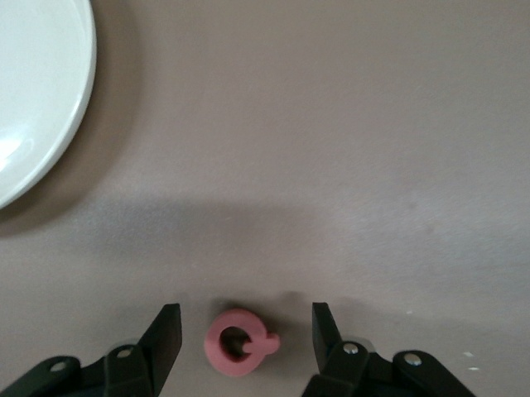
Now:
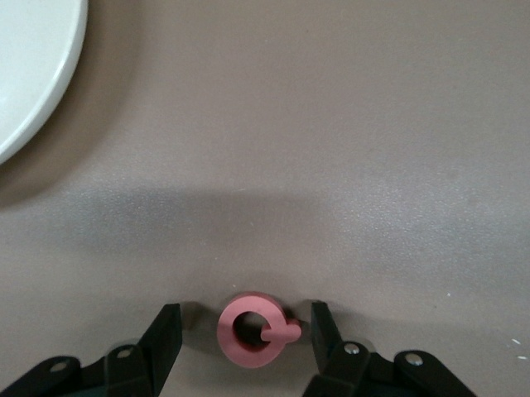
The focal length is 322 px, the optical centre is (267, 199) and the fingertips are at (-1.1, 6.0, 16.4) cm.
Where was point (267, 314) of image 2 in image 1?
[249, 329]
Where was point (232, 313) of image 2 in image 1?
[219, 327]
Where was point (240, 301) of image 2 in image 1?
[226, 316]
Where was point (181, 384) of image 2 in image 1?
[174, 391]
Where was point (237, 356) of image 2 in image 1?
[222, 366]
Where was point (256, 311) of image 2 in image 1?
[239, 326]
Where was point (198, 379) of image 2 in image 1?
[188, 386]
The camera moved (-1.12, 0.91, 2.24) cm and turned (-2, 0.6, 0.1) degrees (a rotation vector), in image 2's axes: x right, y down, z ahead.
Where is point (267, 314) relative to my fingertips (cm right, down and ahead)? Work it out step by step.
Same point in image 1: (249, 329)
Lens distortion: small
Without the rotation = (249, 329) rotated by (2, -0.6, -0.1) degrees = (246, 316)
Disparity in x = 246 - 267 = -21 px
Pixels from centre = 246 - 267 = -21 px
Depth = (focal length × move right - pixels from centre × move ahead) / disparity = (322 × (-1.12) - (-21) × 2.24) / (-21) = (-360.64 - (-47.04)) / (-21) = -313.6 / (-21) = 14.9 cm
Right of the camera = (x - centre x) × depth / focal length = (267 - 267) × 14.9 / 322 = 0.0 cm
Down from the camera = (y - centre y) × depth / focal length = (314 - 199) × 14.9 / 322 = 5.3 cm
From the fingertips = (right, down, depth) - fingertips = (0.0, 5.3, 14.9) - (-1.1, 6.0, 16.4) = (1.1, -0.7, -1.5) cm
Would closing now pinch that exact spot? yes
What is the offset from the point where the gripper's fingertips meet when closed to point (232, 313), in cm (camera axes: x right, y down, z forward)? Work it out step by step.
Same point in image 1: (219, 327)
Lens distortion: small
Without the rotation = (219, 327) rotated by (2, -0.6, -0.1) degrees = (216, 314)
Disparity in x = 216 - 232 = -16 px
Pixels from centre = 216 - 267 = -51 px
Depth = (focal length × move right - pixels from centre × move ahead) / disparity = (322 × (-1.12) - (-51) × 2.24) / (-16) = (-360.64 - (-114.24)) / (-16) = -246.4 / (-16) = 15.4 cm
Right of the camera = (x - centre x) × depth / focal length = (232 - 267) × 15.4 / 322 = -1.7 cm
Down from the camera = (y - centre y) × depth / focal length = (313 - 199) × 15.4 / 322 = 5.5 cm
From the fingertips = (right, down, depth) - fingertips = (-1.7, 5.5, 15.4) - (-1.1, 6.0, 16.4) = (-0.6, -0.5, -1.0) cm
Would closing now pinch that exact spot? yes
